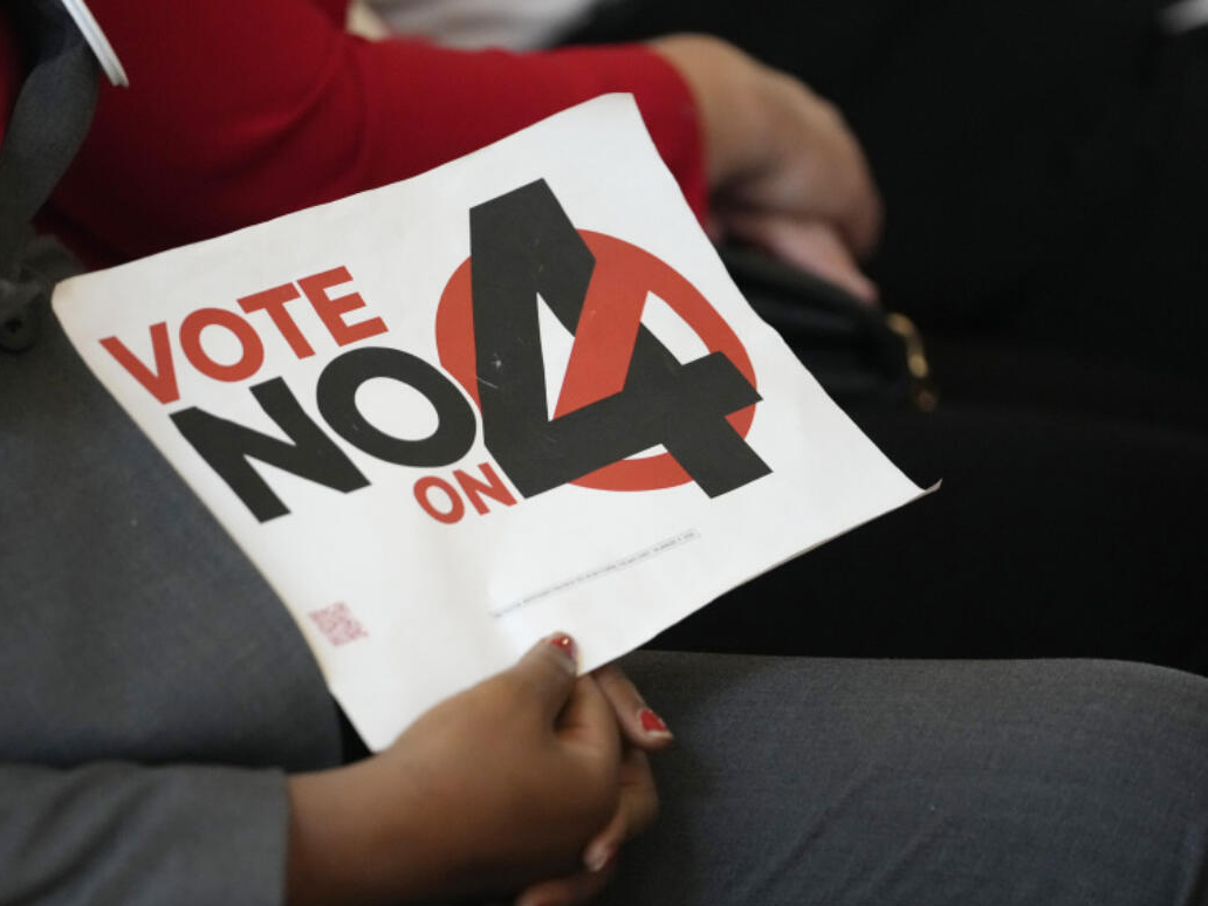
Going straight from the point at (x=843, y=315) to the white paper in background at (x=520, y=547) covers forty centimetres.
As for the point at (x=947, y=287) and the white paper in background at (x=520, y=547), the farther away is the point at (x=947, y=287).
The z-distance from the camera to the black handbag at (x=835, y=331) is one hundred nine centimetres.
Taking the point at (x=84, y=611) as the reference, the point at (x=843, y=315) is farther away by thirty-eight centimetres.
